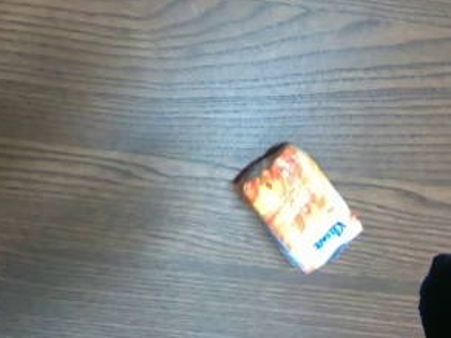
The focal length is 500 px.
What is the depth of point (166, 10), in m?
0.366
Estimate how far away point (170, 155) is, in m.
0.359
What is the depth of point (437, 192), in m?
0.375
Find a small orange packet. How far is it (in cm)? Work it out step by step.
Pixel: (283, 184)
Edge pixels: (264, 156), (335, 256)
Apparent size = sqrt((335 - 264)^2 + (256 - 156)^2) = 123 px
Real size ≈ 8.2 cm
Distance = focal length * real size / apparent size = 500 * 8.2 / 123 = 33.3 cm
